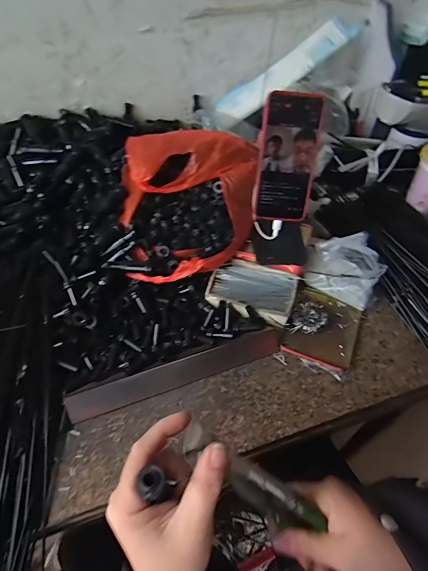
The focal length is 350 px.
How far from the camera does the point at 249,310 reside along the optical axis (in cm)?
51.0

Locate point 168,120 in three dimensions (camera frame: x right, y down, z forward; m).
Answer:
(-0.097, -0.350, 0.770)

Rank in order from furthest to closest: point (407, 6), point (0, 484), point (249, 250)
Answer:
1. point (407, 6)
2. point (249, 250)
3. point (0, 484)

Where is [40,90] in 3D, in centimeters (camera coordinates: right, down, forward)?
(-31.8, -35.8, 67.3)

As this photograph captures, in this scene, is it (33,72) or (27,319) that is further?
(33,72)

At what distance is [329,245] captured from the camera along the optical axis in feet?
1.807

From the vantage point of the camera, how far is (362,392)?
1.532 feet

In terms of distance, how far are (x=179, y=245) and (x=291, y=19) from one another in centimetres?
54.2

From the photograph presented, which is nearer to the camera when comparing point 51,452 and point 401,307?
point 51,452

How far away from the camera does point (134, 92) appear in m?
0.725

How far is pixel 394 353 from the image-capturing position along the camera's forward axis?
50.3cm

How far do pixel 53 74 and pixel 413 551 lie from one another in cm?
82.7

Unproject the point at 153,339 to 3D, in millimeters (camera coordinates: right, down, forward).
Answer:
(-83, 75, 489)

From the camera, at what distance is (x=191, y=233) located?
0.574 meters

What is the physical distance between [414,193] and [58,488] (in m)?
0.731

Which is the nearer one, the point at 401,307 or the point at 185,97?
the point at 401,307

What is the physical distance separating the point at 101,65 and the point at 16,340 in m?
0.526

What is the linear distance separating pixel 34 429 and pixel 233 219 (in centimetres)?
38.1

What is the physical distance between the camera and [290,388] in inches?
18.54

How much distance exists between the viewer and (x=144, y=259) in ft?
1.776

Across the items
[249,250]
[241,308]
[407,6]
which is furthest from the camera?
[407,6]

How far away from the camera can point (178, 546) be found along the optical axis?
0.699ft

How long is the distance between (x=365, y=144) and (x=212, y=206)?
389mm
